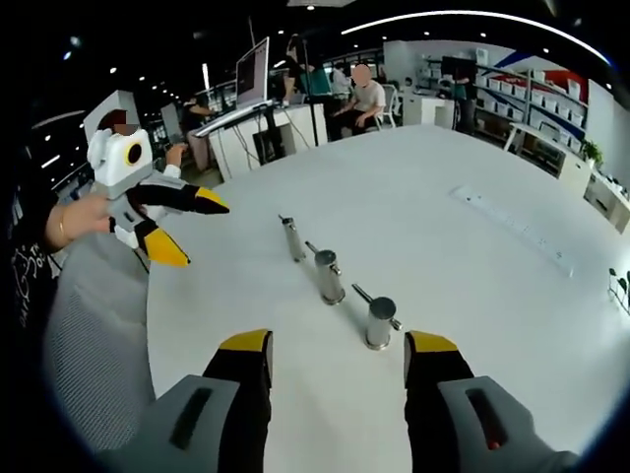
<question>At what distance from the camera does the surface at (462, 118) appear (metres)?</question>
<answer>3.06 metres.</answer>
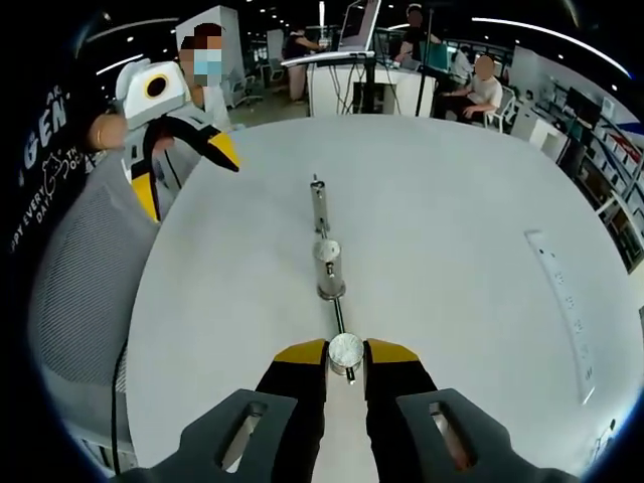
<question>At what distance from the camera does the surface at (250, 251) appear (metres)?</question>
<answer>0.23 metres.</answer>
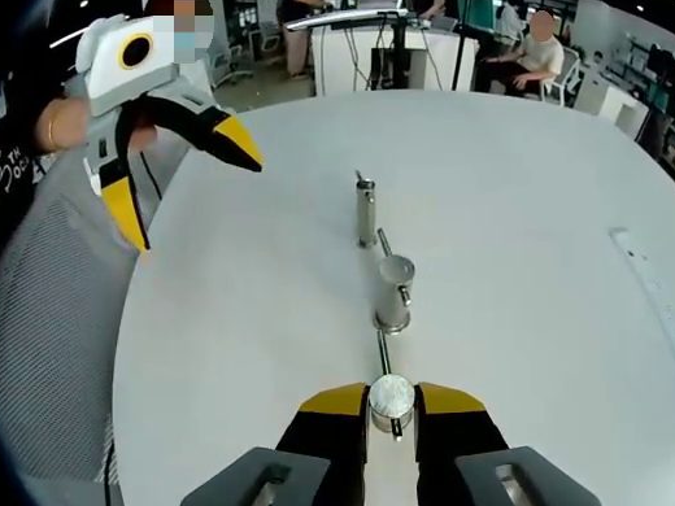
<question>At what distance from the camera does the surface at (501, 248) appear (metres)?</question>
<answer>0.22 metres.</answer>
